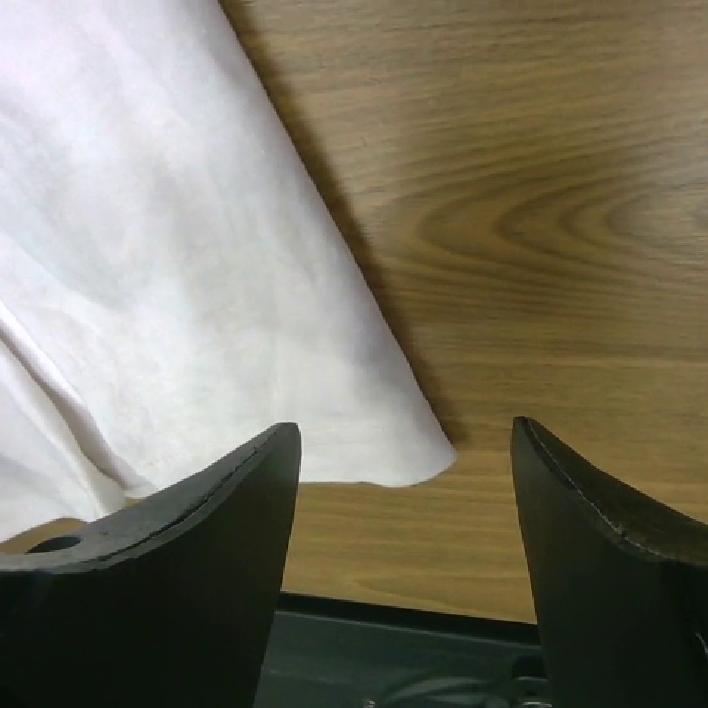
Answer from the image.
Operator: How far is the white cloth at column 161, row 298 from the end effector fingertips? Reply in plain English.
Robot: 9.3 cm in a straight line.
